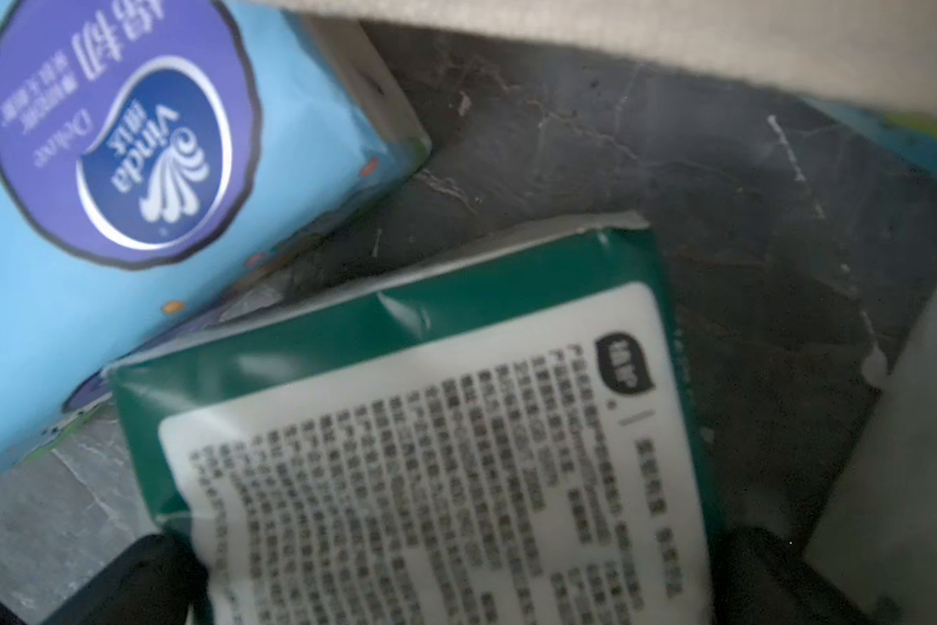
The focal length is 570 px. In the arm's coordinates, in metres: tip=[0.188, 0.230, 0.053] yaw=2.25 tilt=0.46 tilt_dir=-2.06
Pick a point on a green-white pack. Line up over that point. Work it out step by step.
Green-white pack: at (450, 476)
Where the gripper would land: (456, 559)
Offset right in the picture ≈ 0.000 m
Offset up in the picture ≈ 0.016 m
Picture right, in the arm's axes = (cos(yaw), sin(yaw)) = (cos(2.25), sin(2.25)) = (-0.628, 0.778)
Picture up, in the arm's axes = (-sin(yaw), cos(yaw)) = (-0.778, -0.628)
Move = offset right × picture right + offset up × picture up = 0.000 × (-0.628, 0.778) + 0.016 × (-0.778, -0.628) = (-0.012, -0.010) m
New position = tip + move = (0.188, 0.230) + (-0.012, -0.010) = (0.176, 0.220) m
Distance to move = √((-0.012)² + (-0.010)²) = 0.016 m
Lined up before moving (within 0.02 m)? 0.016 < 0.02, so yes
